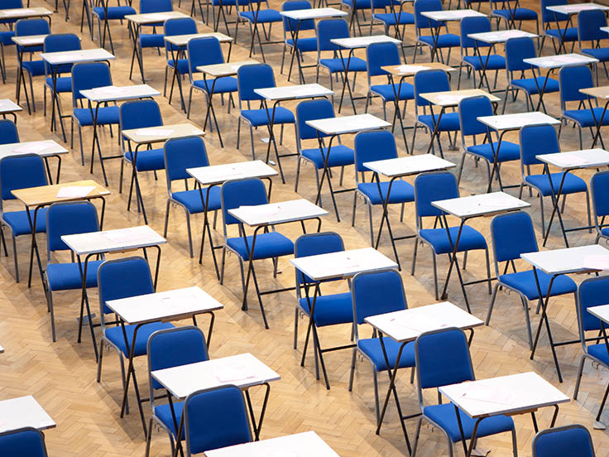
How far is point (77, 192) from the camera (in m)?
9.09
